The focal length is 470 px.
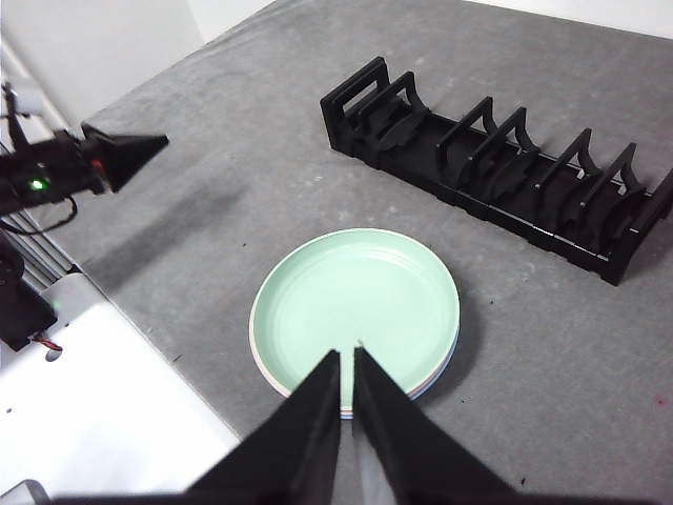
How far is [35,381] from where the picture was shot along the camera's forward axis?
51.5 centimetres

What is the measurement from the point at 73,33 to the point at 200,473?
142.0 centimetres

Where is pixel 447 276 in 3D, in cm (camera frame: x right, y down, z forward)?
(9.9, 2.4, 45.6)

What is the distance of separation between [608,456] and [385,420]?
372 millimetres

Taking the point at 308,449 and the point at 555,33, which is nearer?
the point at 308,449

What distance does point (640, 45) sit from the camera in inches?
27.19

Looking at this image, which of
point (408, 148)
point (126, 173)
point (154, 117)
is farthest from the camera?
point (154, 117)

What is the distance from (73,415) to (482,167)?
1.675ft

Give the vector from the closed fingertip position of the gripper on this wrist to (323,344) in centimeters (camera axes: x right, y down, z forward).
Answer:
(-2.2, 6.3, 34.3)

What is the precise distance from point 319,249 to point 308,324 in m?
0.084

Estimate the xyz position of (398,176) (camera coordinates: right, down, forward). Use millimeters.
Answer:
(68, -96, 609)

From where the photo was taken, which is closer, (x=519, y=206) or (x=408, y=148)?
(x=519, y=206)

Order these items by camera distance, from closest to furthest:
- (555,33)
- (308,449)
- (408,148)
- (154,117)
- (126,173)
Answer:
(308,449) → (126,173) → (408,148) → (555,33) → (154,117)

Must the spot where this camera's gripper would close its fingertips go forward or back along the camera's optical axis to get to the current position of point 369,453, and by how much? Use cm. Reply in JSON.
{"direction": "back", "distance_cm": 2.9}

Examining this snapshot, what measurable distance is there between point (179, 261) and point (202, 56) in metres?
0.518

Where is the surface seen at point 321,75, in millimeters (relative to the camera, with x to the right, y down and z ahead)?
(-40, -297, 803)

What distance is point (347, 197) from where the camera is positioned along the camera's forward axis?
60.6 centimetres

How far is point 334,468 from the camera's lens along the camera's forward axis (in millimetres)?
107

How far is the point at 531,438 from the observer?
0.390m

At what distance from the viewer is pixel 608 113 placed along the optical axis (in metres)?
0.613

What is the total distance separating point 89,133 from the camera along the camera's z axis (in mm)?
498

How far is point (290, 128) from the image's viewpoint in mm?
722

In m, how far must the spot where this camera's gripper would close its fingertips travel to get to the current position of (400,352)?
0.333

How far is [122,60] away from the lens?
1.508 meters

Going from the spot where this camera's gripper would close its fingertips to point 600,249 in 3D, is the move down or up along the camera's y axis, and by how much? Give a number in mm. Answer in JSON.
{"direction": "up", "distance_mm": 31}

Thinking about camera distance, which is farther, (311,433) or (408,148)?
(408,148)

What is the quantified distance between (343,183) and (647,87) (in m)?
0.423
